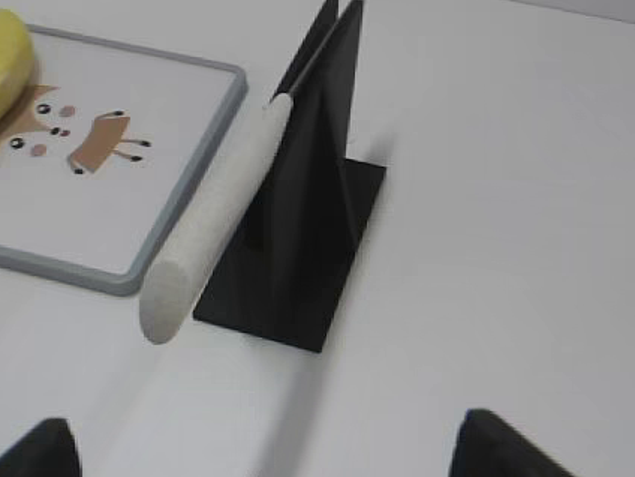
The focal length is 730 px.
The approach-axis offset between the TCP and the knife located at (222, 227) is 7 inches.
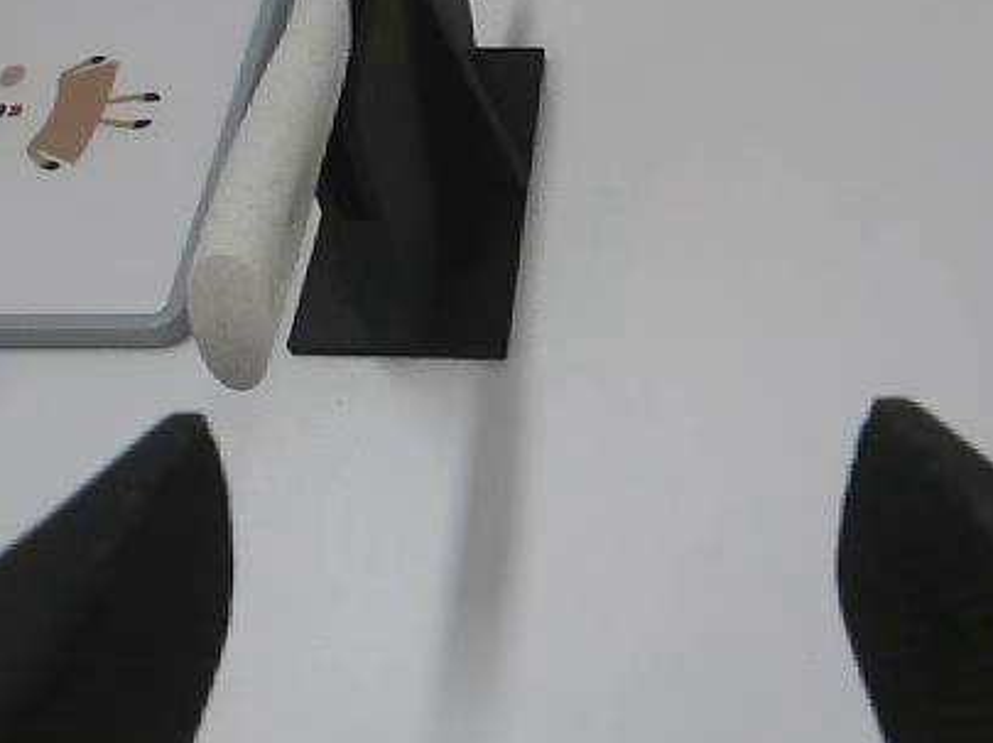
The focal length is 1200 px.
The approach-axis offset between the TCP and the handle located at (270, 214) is 6 inches.
